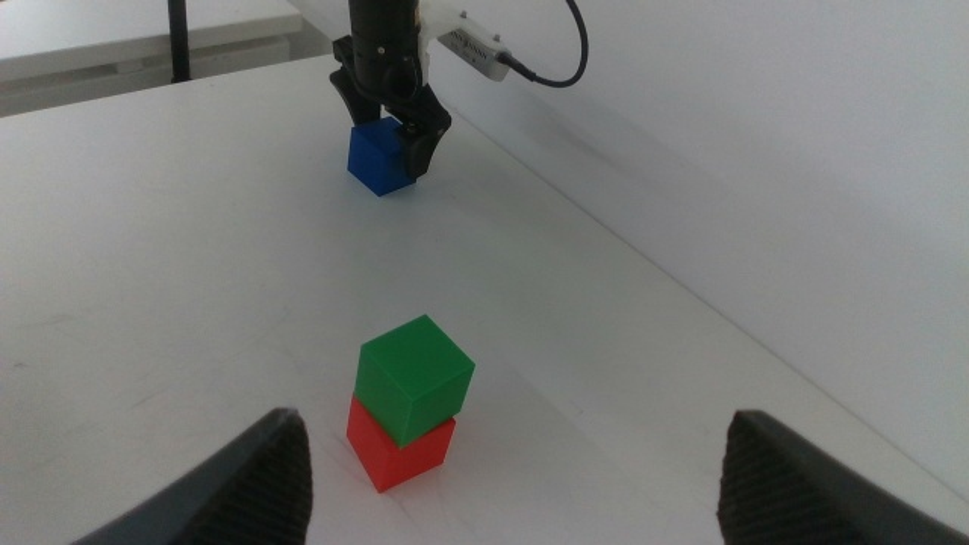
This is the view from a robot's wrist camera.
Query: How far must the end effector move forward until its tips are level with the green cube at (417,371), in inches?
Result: 10in
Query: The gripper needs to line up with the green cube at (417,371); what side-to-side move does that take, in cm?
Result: left 5cm
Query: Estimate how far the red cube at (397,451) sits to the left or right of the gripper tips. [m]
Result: left 0.06m
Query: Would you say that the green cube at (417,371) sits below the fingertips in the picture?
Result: no
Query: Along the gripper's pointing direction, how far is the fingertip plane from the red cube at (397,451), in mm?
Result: 268mm
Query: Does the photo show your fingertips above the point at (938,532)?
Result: yes
